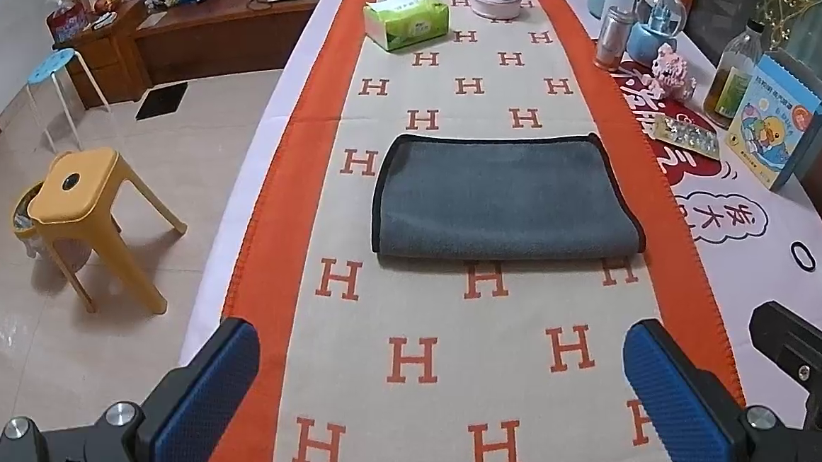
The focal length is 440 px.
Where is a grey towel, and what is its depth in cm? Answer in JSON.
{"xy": [449, 197], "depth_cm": 50.5}
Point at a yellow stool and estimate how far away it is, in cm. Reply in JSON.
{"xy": [76, 197], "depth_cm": 90.8}
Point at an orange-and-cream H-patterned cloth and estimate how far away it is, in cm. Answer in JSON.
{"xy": [441, 449], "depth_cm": 32.3}
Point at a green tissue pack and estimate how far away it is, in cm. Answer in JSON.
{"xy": [410, 18], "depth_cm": 72.7}
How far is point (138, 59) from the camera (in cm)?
190.3
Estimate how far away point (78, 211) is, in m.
0.88
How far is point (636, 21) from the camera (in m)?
0.74
